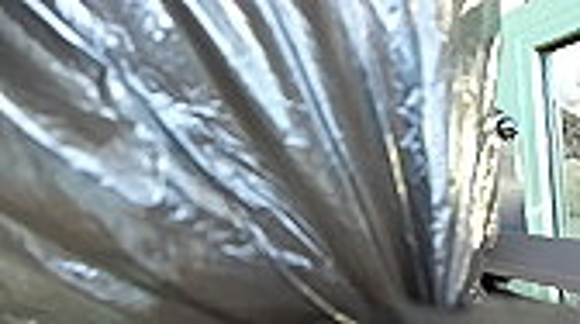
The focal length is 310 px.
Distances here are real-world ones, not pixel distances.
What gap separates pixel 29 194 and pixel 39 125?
24 mm

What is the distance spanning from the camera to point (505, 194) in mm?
471

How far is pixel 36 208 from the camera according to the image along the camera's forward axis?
107mm

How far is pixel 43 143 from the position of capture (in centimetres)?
10.3

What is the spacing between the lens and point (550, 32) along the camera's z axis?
615 millimetres

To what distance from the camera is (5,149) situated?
0.303 feet

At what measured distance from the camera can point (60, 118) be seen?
0.10 metres

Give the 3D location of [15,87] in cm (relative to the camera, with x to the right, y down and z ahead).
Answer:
(-8.7, -2.4, 10.0)

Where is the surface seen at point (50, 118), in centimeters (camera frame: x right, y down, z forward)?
(-8.0, -1.4, 10.4)

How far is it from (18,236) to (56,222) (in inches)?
0.48

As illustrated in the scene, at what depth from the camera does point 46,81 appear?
10.3 cm

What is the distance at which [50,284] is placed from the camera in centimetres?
11.1

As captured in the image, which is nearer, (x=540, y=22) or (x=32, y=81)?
(x=32, y=81)

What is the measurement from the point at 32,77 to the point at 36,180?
0.03 m

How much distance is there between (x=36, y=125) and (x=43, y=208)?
1.12 inches

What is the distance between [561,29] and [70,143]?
0.81 meters

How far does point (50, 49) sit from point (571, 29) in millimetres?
813

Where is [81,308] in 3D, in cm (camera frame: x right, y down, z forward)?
(-7.7, 5.4, 11.5)

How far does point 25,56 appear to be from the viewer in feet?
0.33
